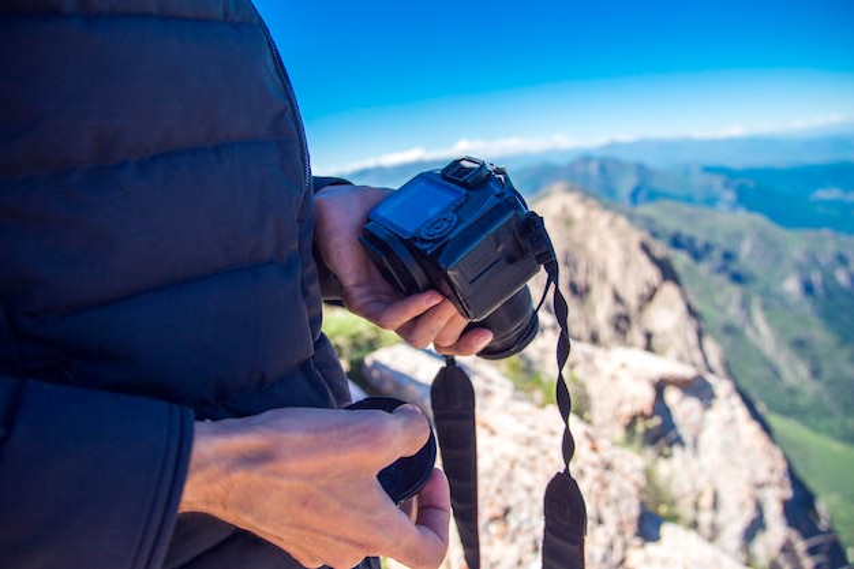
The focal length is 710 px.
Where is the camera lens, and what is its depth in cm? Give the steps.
Position in the image: (510, 326)
Edge pixels: (490, 359), (529, 291)
Apparent span = √((529 − 490)² + (359 − 291)²) = 78 px
Actual span ≈ 6.3 cm
Depth = focal length × actual span ÷ apparent span = 710 × 6.3 ÷ 78 = 57.3 cm
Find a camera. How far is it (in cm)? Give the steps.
Position in the image: (464, 247)
Edge pixels: (401, 187), (538, 324)
Apparent span = √((538 − 401)² + (324 − 187)²) = 194 px
Actual span ≈ 13.9 cm
Depth = focal length × actual span ÷ apparent span = 710 × 13.9 ÷ 194 = 50.9 cm
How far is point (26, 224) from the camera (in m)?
0.34
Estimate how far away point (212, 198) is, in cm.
38.6
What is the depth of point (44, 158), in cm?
34.6
